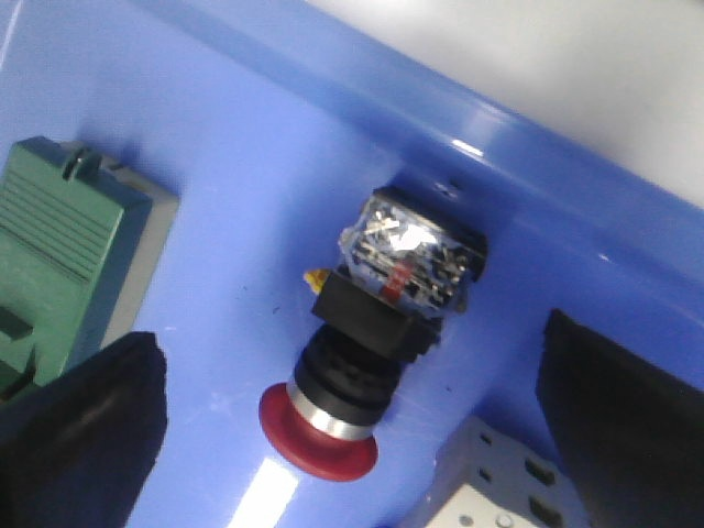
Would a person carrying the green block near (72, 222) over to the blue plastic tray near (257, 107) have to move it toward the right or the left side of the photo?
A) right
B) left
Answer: A
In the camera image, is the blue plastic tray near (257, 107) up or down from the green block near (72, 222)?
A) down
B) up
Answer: B
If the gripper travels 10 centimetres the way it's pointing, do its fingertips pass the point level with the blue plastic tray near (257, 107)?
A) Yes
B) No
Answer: A
